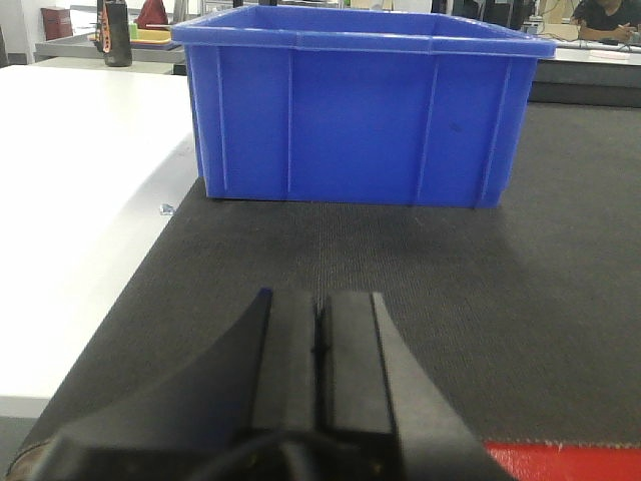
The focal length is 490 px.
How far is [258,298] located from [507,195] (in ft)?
1.689

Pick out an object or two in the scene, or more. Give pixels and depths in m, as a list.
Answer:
- belt [481,300]: 0.374 m
- white table [70,200]: 0.558 m

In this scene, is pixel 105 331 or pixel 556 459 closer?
pixel 556 459

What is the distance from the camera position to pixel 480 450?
0.227ft

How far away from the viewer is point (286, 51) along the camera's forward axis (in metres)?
0.449

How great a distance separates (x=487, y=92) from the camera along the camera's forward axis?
1.537 ft

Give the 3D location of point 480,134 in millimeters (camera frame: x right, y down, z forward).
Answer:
(166, -79, 488)

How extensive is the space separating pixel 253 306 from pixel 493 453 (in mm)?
198

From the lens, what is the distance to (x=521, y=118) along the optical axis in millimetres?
486

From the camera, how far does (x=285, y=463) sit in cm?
6.3

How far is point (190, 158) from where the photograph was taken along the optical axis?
720 millimetres

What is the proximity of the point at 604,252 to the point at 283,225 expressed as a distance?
0.292 meters

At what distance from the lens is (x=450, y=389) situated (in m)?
0.287

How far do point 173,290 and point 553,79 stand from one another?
3.195 feet

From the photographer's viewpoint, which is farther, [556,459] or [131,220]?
[131,220]

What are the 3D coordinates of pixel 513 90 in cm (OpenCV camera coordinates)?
(19.0, -11.7, 46.9)

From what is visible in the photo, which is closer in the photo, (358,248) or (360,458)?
(360,458)

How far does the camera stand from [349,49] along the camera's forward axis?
1.447 ft
